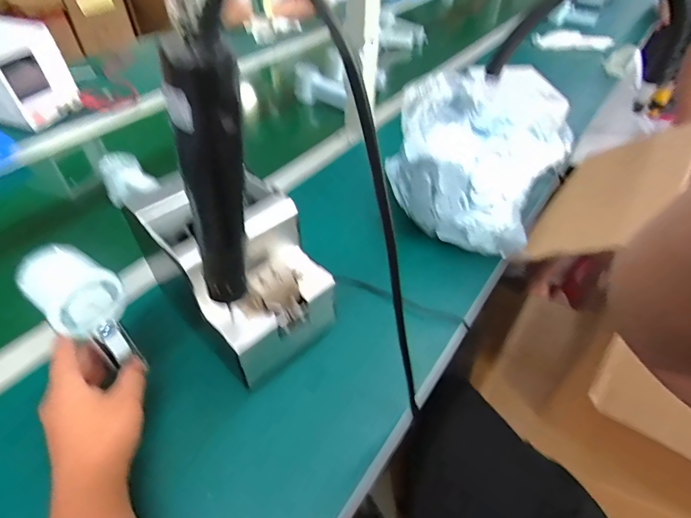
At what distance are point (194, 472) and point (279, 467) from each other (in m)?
0.08

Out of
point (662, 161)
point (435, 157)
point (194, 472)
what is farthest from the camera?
point (662, 161)

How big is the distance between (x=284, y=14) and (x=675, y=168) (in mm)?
1223

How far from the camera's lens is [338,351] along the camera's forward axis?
438mm

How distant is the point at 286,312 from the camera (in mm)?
378

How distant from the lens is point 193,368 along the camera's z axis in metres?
0.40

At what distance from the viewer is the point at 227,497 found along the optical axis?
34.7 cm

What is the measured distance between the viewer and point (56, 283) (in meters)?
0.32

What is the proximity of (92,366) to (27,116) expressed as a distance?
658 mm

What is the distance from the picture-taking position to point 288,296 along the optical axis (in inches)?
14.96

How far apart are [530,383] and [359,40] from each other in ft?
2.40

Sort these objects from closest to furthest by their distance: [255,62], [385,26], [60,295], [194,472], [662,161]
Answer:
[60,295], [194,472], [662,161], [385,26], [255,62]

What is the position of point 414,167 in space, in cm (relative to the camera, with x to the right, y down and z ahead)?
(8.8, -11.6, 49.9)

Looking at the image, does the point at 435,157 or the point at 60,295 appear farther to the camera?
the point at 435,157

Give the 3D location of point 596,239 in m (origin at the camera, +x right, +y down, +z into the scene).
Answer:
(0.548, -0.042, 0.852)

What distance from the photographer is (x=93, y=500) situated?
28.1 centimetres

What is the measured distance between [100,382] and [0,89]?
0.69 m

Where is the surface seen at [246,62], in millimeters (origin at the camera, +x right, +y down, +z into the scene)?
(-350, -698, 1387)

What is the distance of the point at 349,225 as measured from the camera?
2.593ft

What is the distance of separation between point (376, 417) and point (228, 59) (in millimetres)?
361

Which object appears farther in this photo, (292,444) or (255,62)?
(255,62)

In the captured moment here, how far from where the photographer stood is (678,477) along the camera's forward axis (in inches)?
25.82

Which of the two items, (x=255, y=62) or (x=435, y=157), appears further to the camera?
(x=255, y=62)
